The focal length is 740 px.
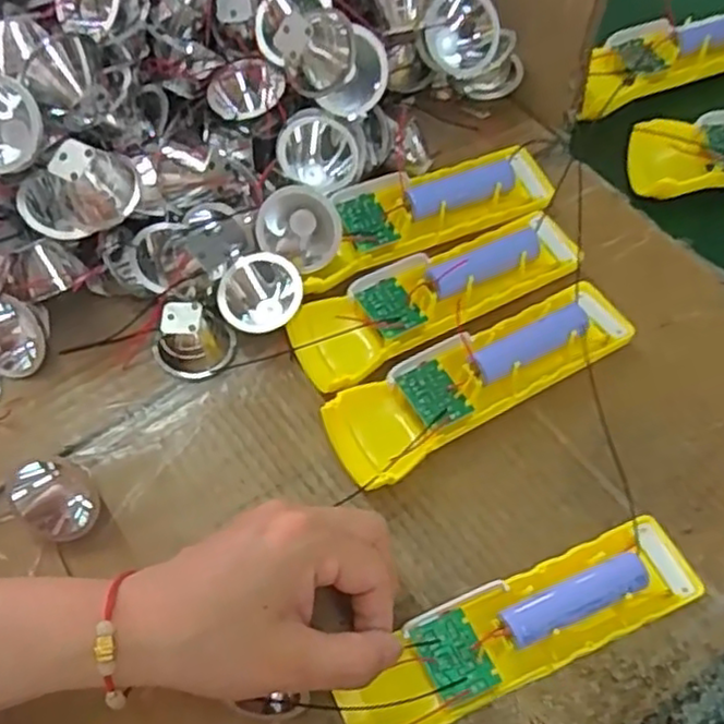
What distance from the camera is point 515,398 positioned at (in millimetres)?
358

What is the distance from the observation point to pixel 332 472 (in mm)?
364

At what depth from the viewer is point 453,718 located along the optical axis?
0.913ft

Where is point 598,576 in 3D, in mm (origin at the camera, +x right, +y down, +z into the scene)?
(98, 89, 297)

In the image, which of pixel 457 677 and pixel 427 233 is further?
pixel 427 233

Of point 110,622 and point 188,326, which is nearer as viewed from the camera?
point 110,622

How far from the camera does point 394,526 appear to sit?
346 millimetres

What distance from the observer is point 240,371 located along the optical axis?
39.4 centimetres

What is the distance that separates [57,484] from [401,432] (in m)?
0.17

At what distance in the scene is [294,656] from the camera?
0.834ft

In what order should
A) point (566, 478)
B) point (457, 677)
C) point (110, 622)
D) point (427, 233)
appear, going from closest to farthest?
1. point (110, 622)
2. point (457, 677)
3. point (566, 478)
4. point (427, 233)

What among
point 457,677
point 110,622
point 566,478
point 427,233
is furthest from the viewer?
point 427,233

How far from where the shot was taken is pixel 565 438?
0.36 m

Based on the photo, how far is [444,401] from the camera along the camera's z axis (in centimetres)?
35.3

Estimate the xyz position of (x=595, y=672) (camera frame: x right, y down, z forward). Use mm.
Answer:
(100, 133, 302)

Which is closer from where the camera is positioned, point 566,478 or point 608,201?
point 566,478

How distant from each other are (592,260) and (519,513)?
0.504ft

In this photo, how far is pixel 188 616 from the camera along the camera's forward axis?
0.25m

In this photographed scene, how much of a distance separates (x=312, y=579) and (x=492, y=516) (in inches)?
4.59

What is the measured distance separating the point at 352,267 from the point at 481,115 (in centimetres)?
14.8

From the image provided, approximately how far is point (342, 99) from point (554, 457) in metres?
0.22

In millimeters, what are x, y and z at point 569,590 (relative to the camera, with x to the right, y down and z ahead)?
(86, 95, 296)

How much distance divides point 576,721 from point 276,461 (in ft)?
0.60
